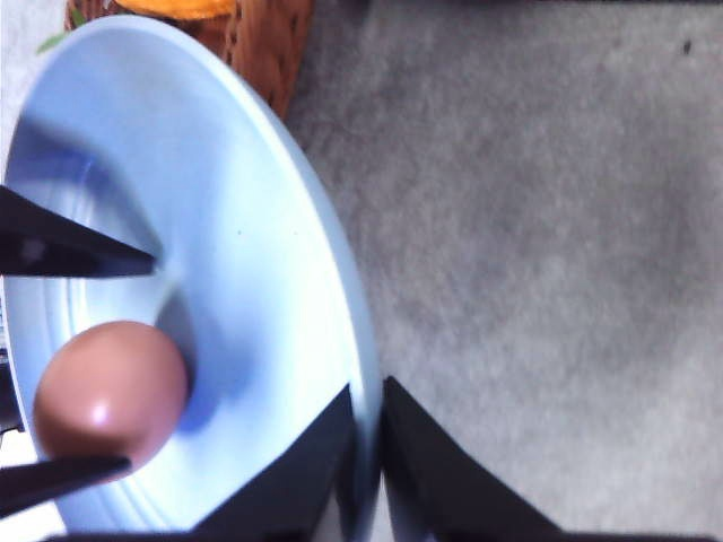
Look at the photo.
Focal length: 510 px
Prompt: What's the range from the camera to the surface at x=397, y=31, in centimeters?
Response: 25.2 cm

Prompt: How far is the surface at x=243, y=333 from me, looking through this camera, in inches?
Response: 6.5 in

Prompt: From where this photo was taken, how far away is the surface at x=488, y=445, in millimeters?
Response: 213 mm

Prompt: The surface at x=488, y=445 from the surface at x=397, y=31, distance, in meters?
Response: 0.198 m

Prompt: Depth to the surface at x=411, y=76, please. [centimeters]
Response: 24.6 cm

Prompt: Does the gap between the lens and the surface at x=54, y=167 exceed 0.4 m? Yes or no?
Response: No

